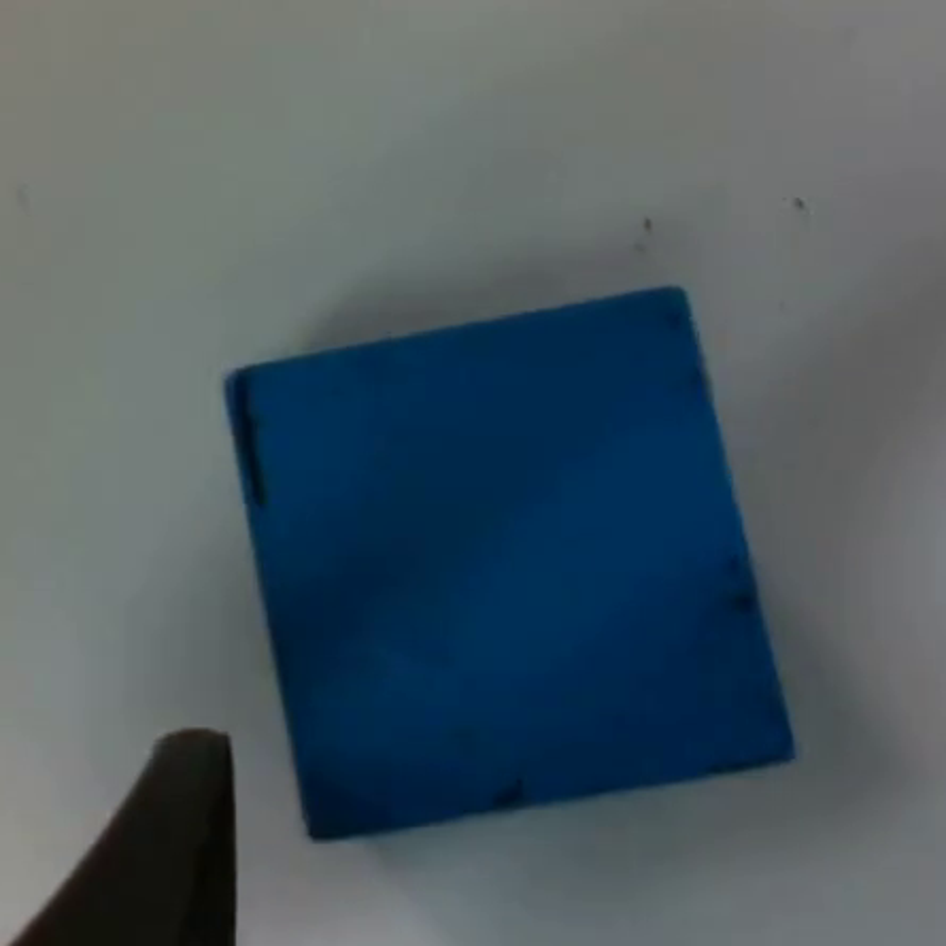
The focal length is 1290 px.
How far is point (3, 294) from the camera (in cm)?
19.2
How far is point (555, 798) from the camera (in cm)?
13.3
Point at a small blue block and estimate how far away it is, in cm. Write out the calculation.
Pixel: (509, 585)
Edges: (462, 326), (552, 800)
Apparent span = sqrt((552 - 462)^2 + (800 - 326)^2) = 482 px
Real span: about 5.1 cm
Distance = focal length * real span / apparent span = 1290 * 5.1 / 482 = 13.6 cm
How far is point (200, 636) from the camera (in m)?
0.186
